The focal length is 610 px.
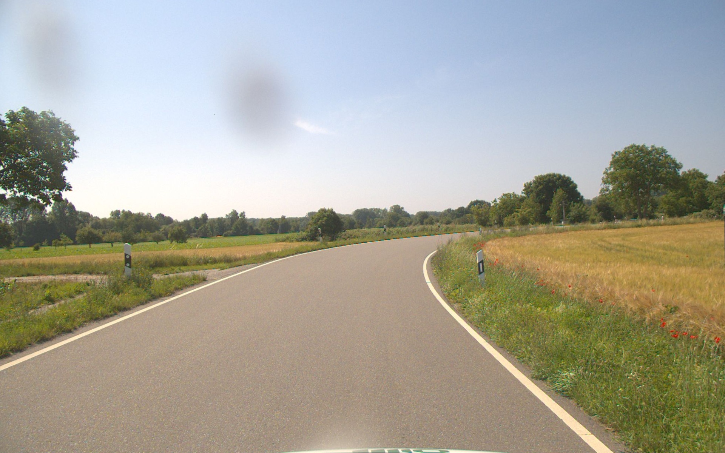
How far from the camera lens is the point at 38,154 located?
119ft

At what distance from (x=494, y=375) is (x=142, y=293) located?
7756 mm

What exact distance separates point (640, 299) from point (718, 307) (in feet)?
3.43

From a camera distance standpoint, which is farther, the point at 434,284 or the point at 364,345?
the point at 434,284

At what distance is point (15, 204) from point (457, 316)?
110ft

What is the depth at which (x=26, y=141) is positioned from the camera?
34.3 metres

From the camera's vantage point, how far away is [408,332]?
9.02 m

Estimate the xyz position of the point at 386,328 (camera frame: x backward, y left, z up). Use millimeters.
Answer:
(-9246, -271, -1536)

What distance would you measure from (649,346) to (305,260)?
18.5m

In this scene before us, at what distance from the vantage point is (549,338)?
6.48 meters

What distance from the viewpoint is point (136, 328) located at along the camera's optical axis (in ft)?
29.2

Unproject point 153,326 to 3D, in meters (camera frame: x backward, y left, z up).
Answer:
(-9.17, 3.24, -1.49)

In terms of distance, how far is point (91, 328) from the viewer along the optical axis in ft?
29.4

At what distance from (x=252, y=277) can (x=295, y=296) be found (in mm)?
4632

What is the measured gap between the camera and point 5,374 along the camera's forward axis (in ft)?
20.7

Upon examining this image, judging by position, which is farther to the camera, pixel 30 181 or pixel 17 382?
pixel 30 181

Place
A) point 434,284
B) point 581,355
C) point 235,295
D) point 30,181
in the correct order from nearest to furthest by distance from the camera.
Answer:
1. point 581,355
2. point 235,295
3. point 434,284
4. point 30,181

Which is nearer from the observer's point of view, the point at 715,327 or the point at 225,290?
the point at 715,327

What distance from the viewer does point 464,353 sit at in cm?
749

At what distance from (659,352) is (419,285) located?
370 inches

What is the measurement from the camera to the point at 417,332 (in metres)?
9.08

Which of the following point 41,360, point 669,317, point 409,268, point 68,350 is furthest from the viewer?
point 409,268

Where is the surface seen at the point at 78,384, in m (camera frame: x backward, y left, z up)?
(-5.86, 2.79, -1.48)
